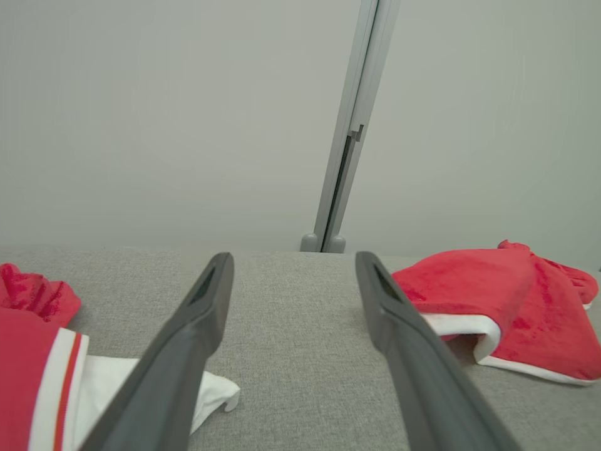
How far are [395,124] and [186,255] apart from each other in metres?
0.511

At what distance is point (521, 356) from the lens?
250mm

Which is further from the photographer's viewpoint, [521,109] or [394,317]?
[521,109]

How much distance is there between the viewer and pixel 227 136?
2.000 ft

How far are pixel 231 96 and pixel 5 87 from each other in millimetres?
377

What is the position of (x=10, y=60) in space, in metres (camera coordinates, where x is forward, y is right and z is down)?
(0.491, -0.476, -0.272)

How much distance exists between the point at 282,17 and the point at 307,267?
44.3 cm

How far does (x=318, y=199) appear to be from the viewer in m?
0.707

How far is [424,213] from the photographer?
77.1 centimetres

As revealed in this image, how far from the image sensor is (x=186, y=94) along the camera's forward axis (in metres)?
0.564

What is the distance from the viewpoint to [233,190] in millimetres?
660

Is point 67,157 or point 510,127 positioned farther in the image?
point 510,127

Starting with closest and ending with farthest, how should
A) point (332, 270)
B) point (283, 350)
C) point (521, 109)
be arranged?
1. point (283, 350)
2. point (332, 270)
3. point (521, 109)

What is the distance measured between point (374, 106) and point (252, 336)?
54.4cm

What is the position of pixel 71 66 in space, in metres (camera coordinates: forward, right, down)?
(0.513, -0.385, -0.267)

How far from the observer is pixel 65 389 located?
14.5cm

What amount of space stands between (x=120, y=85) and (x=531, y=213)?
100.7 cm

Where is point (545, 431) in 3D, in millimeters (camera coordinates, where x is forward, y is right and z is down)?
(200, 171, 144)

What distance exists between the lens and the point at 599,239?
0.920 meters

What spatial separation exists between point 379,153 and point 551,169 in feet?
1.564

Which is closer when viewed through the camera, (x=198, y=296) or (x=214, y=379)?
(x=198, y=296)

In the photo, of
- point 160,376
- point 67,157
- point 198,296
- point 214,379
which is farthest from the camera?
point 67,157

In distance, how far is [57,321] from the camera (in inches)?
8.06
